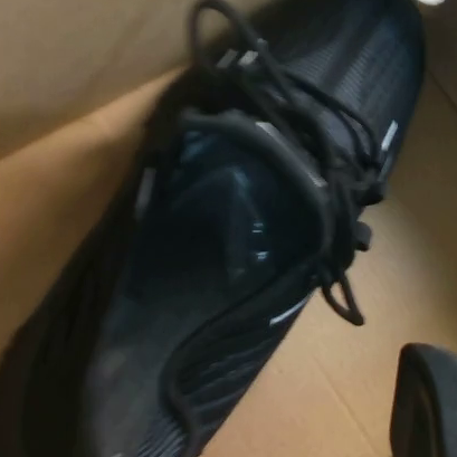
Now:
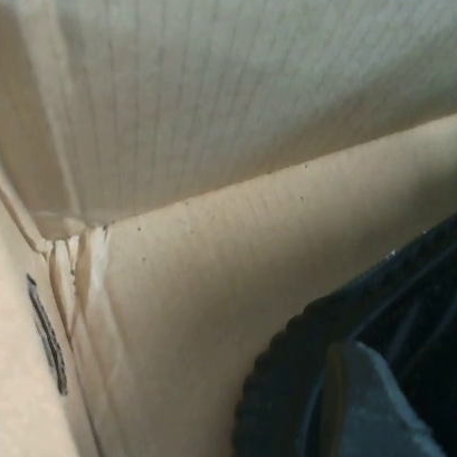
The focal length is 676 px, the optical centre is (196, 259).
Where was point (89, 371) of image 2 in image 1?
out of view
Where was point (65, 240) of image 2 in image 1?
out of view
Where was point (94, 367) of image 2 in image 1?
out of view
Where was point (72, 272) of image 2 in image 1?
out of view
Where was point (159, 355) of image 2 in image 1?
out of view
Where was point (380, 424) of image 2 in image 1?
on the gripper
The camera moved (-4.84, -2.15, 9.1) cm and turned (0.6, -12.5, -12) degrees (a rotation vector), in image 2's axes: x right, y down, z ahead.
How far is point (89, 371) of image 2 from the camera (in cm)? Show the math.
Match in image 1: out of view, so can't triangulate
Depth: about 17.7 cm
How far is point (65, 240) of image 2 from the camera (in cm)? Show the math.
Match in image 1: out of view, so can't triangulate
Depth: about 19.4 cm
